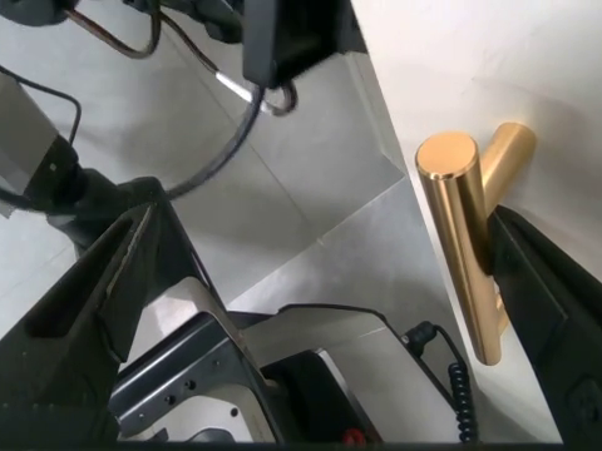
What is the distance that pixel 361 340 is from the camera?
0.597 metres

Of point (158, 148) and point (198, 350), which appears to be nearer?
point (198, 350)

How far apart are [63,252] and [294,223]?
19.32 inches

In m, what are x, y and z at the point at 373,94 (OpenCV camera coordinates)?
(0.140, -0.255, 0.806)

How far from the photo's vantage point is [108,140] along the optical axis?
660 millimetres

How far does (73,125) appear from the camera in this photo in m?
0.619

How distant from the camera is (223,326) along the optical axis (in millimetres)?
414

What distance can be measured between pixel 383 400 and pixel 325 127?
1.706 ft

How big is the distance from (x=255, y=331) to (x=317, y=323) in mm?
115

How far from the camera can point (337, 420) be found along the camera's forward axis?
549 millimetres

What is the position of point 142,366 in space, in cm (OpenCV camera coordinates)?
(-14.9, 13.3, 38.3)

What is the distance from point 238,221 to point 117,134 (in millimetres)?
323

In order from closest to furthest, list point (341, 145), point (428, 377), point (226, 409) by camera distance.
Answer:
point (226, 409)
point (428, 377)
point (341, 145)

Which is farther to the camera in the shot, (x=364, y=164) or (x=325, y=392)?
(x=364, y=164)

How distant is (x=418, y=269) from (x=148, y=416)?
2.266 ft

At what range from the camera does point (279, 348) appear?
0.637 meters

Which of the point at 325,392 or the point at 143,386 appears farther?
the point at 325,392

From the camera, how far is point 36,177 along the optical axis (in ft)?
1.311

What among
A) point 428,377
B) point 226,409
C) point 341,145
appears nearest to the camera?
point 226,409

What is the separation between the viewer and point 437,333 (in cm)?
62.4

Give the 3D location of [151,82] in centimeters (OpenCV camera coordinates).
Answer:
(-23.1, -22.2, 62.7)

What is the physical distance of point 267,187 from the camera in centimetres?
87.8

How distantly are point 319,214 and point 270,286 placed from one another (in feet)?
0.790
